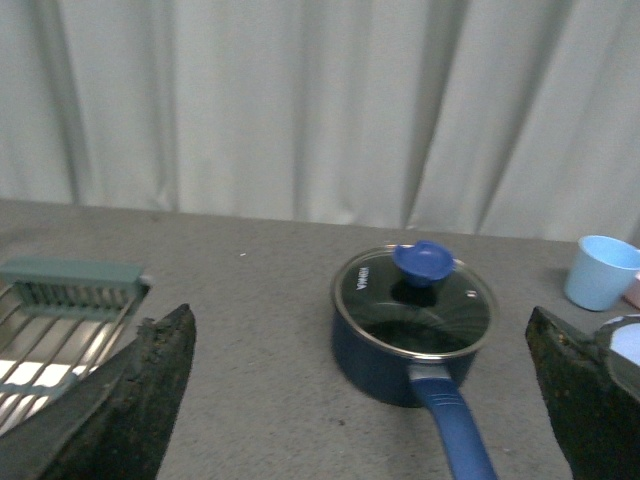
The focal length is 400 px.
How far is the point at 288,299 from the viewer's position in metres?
0.54

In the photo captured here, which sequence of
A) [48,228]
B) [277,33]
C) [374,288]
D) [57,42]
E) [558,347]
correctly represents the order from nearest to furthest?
[558,347]
[374,288]
[277,33]
[57,42]
[48,228]

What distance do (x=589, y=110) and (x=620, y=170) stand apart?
12.1 cm

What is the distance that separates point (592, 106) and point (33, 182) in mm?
920

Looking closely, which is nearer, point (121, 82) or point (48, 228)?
point (121, 82)

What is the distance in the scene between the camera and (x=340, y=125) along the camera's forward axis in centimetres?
61.7

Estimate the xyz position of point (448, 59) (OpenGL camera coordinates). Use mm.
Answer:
(182, 264, -560)

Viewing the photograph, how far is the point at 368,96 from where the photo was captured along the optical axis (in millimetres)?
575

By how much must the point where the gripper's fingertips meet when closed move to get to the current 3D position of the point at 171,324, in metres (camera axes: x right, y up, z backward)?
(-0.042, 0.001, 0.015)

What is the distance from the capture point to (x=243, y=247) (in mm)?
633

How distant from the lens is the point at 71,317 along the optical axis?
22.67 inches

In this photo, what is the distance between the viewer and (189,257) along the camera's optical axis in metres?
0.60

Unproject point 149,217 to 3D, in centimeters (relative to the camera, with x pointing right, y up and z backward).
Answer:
(-29.6, 5.0, -69.2)

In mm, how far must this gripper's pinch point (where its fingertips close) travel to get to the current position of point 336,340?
337

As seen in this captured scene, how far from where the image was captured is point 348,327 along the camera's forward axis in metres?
0.39

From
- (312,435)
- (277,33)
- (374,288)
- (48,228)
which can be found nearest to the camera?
(312,435)

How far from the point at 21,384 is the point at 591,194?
86.1cm

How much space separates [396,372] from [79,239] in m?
0.54

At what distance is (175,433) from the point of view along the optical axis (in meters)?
0.37

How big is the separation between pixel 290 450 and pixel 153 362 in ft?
1.08

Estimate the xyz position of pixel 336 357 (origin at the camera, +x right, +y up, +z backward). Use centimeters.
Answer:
(1.9, -12.3, -44.2)

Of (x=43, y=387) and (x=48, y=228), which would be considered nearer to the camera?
(x=43, y=387)

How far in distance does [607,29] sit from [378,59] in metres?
0.29

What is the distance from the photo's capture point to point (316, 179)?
2.217 ft

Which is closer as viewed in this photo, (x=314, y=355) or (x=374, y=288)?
(x=374, y=288)

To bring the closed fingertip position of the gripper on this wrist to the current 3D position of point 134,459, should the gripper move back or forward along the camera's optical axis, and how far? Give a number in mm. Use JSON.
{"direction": "back", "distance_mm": 28}

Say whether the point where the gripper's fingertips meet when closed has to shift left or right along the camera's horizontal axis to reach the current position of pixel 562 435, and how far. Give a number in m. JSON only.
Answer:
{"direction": "right", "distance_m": 0.042}
